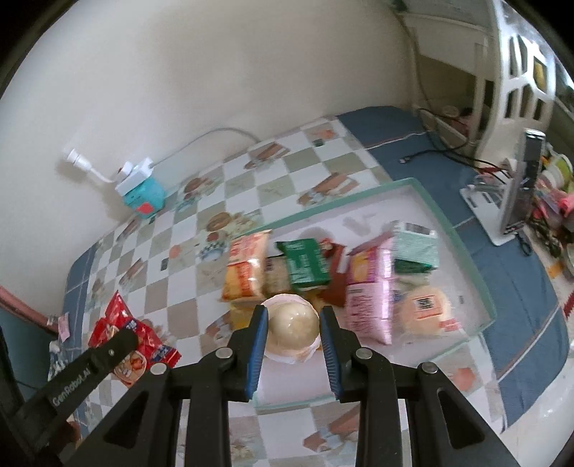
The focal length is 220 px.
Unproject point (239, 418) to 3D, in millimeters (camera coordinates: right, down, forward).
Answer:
(-63, 205, 213)

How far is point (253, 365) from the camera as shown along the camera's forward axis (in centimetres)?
7.8

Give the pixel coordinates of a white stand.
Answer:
(489,217)

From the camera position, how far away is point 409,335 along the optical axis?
211mm

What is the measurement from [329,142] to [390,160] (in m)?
0.135

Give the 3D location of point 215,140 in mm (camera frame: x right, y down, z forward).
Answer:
(-177, -266, 451)

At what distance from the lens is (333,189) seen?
34.5 centimetres

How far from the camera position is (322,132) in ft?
1.414

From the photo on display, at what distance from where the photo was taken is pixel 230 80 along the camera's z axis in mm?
347

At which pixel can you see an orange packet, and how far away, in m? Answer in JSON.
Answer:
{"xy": [244, 266], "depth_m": 0.246}

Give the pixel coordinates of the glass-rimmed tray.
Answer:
(450, 232)

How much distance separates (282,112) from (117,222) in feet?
1.882

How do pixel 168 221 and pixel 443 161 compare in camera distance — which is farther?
pixel 168 221

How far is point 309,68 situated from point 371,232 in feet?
1.283

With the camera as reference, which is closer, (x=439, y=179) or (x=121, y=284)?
(x=439, y=179)

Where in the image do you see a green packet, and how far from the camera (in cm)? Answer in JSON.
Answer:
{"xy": [305, 266], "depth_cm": 23.2}

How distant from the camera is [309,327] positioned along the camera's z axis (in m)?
0.118

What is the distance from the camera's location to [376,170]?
1.119 feet

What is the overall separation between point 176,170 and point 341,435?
61.2 cm

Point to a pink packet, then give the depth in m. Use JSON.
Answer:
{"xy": [370, 298], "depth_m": 0.185}

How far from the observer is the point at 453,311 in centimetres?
20.4

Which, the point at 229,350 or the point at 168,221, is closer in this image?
the point at 229,350
